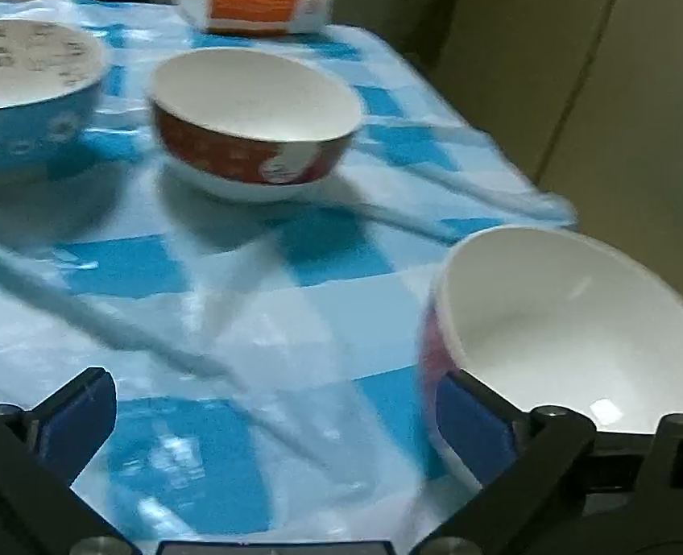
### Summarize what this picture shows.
A black gripper with dark blue pads is held open over a checked tablecloth with three bowls on it and part of an orange and white object at the back.

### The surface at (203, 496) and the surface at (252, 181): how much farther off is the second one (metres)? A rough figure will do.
0.09 m

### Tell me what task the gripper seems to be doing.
The open gripper seems to be moving in to grasp a bowl, though nothing clearly shows what comes next.

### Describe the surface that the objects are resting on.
They rest on a table covered with a wrinkled, shiny blue and white checked cloth.

